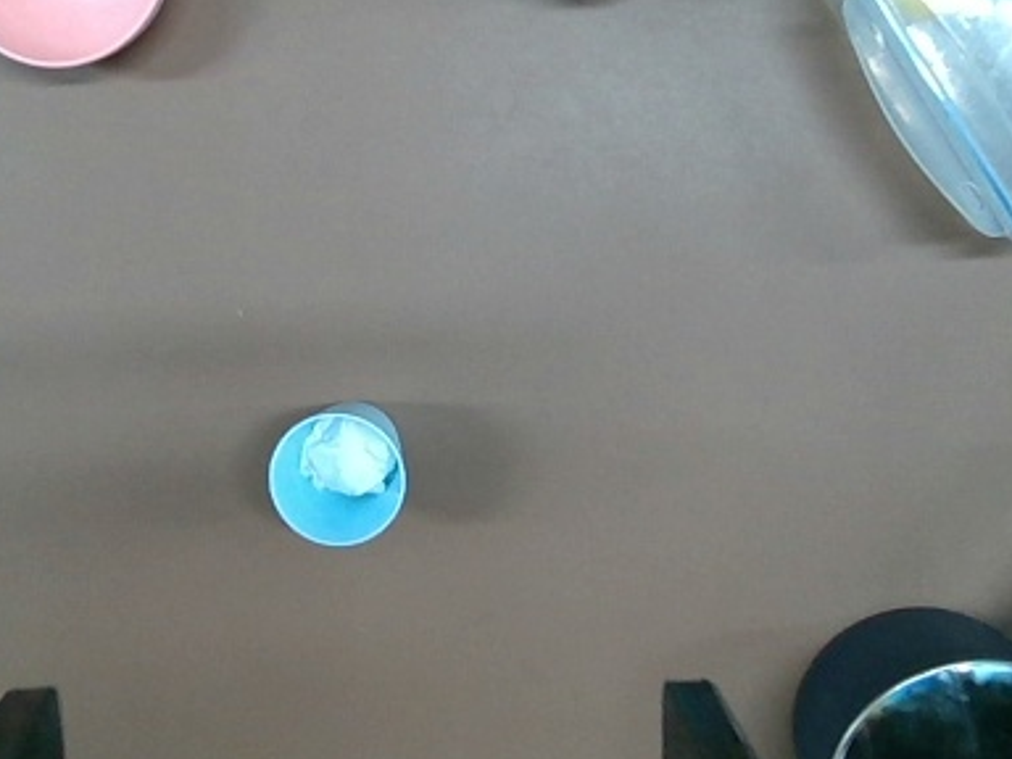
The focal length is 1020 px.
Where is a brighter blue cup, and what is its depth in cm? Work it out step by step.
Location: (330, 517)
Endpoints: (337, 404), (337, 546)
Size in pixels = 546 - 404 = 142 px
True size ~ 8.4 cm
Depth = focal length * true size / size in pixels = 1020 * 8.4 / 142 = 60.3 cm
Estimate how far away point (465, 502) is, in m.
0.651
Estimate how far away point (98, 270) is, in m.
0.644
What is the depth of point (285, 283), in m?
0.639
